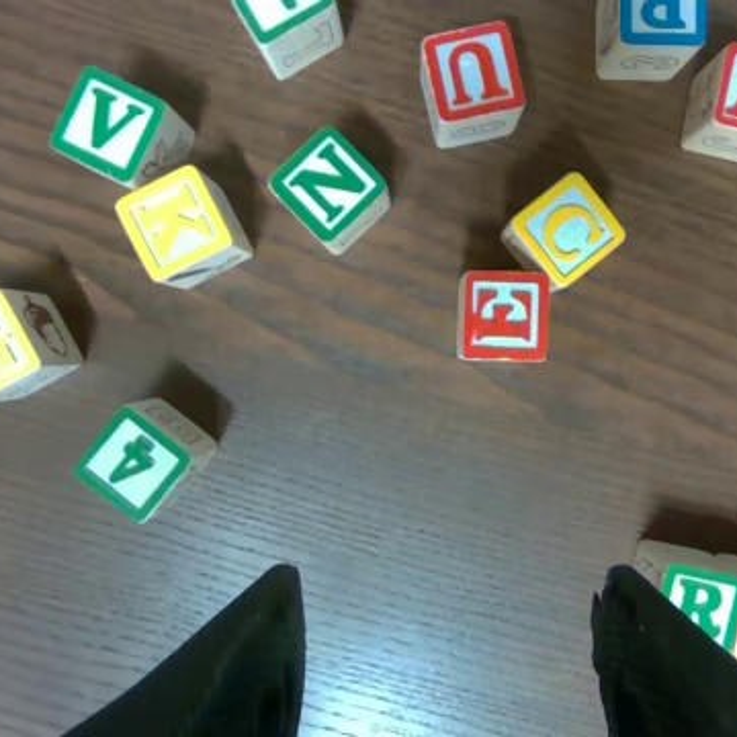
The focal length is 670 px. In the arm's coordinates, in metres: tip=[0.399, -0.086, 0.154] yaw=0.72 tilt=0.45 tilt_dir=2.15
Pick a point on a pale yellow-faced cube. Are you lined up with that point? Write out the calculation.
Pale yellow-faced cube: at (179, 215)
Where the gripper would land: (412, 453)
Gap right in the image ≈ -0.079 m
Gap up in the image ≈ 0.083 m
Image right, in the arm's axes = (cos(yaw), sin(yaw)) = (cos(0.72), sin(0.72)) = (0.752, 0.659)
Image up, in the arm's axes = (-sin(yaw), cos(yaw)) = (-0.659, 0.752)
Move = gap right × image right + gap up × image up = -0.079 × (0.752, 0.659) + 0.083 × (-0.659, 0.752) = (-0.114, 0.010) m
Target = tip + move = (0.399, -0.086) + (-0.114, 0.010) = (0.285, -0.076) m
Length of the move = √((-0.114)² + 0.010²) = 0.114 m
Lined up (within 0.02 m)? 0.114 ≥ 0.02, so no
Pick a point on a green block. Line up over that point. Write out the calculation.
Green block: at (328, 185)
Where the gripper would land: (412, 453)
Gap right in the image ≈ -0.030 m
Gap up in the image ≈ 0.094 m
Image right, in the arm's axes = (cos(yaw), sin(yaw)) = (cos(0.72), sin(0.72)) = (0.752, 0.659)
Image up, in the arm's axes = (-sin(yaw), cos(yaw)) = (-0.659, 0.752)
Move = gap right × image right + gap up × image up = -0.030 × (0.752, 0.659) + 0.094 × (-0.659, 0.752) = (-0.085, 0.051) m
Target = tip + move = (0.399, -0.086) + (-0.085, 0.051) = (0.314, -0.035) m
Length of the move = √((-0.085)² + 0.051²) = 0.099 m
Lined up before moving (within 0.02 m)? 0.099 ≥ 0.02, so no
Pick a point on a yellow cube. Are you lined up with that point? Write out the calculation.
Yellow cube: at (566, 234)
Where the gripper would land: (412, 453)
Gap right in the image ≈ 0.050 m
Gap up in the image ≈ 0.080 m
Image right, in the arm's axes = (cos(yaw), sin(yaw)) = (cos(0.72), sin(0.72)) = (0.752, 0.659)
Image up, in the arm's axes = (-sin(yaw), cos(yaw)) = (-0.659, 0.752)
Move = gap right × image right + gap up × image up = 0.050 × (0.752, 0.659) + 0.080 × (-0.659, 0.752) = (-0.015, 0.093) m
Target = tip + move = (0.399, -0.086) + (-0.015, 0.093) = (0.384, 0.007) m
Length of the move = √((-0.015)² + 0.093²) = 0.094 m
Lined up (within 0.02 m)? 0.094 ≥ 0.02, so no
